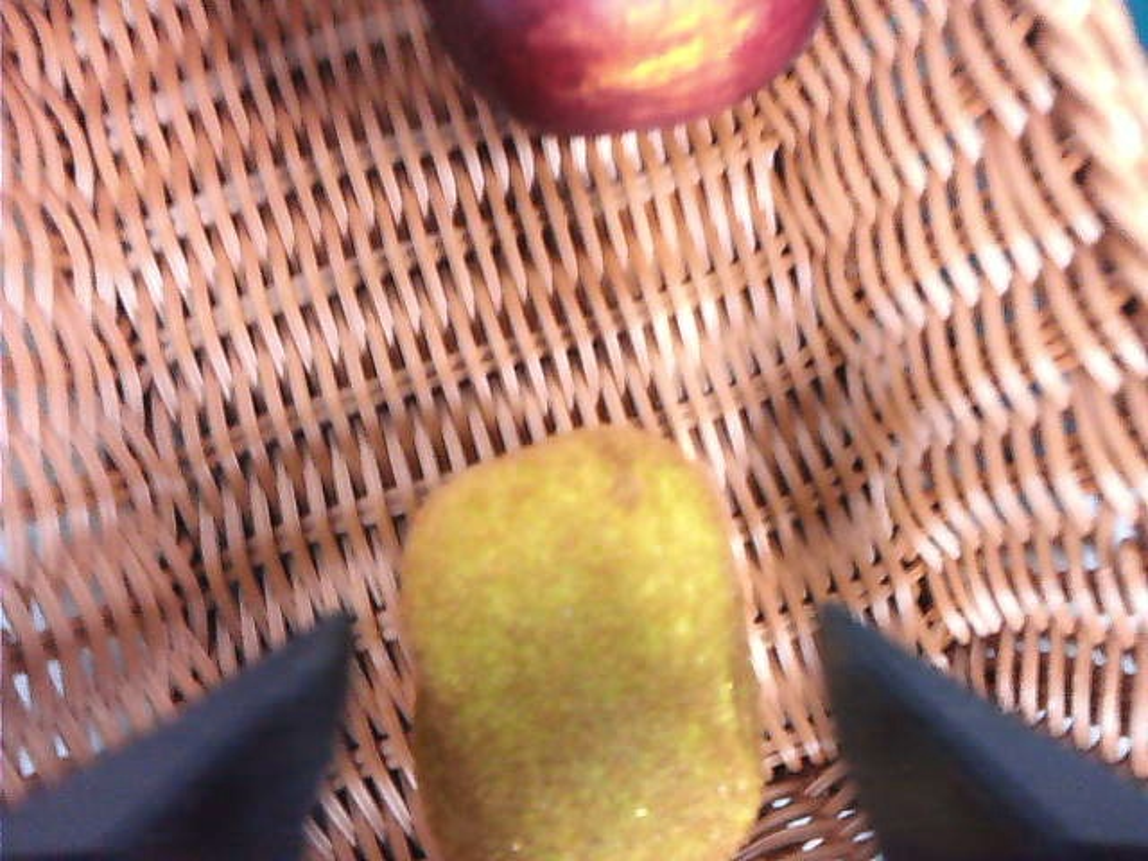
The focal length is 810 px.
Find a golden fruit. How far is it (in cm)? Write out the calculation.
Position in the image: (578, 655)
Edges: (414, 666), (746, 635)
Size in pixels = √((746 - 414)² + (666 - 635)²) = 333 px
True size ≈ 4.6 cm
Depth = focal length × true size / size in pixels = 810 × 4.6 / 333 = 11.2 cm
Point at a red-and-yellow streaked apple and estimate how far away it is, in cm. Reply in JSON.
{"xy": [619, 54], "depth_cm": 12.1}
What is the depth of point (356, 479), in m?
0.155
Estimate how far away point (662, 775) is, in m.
0.109
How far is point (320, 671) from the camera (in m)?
0.108
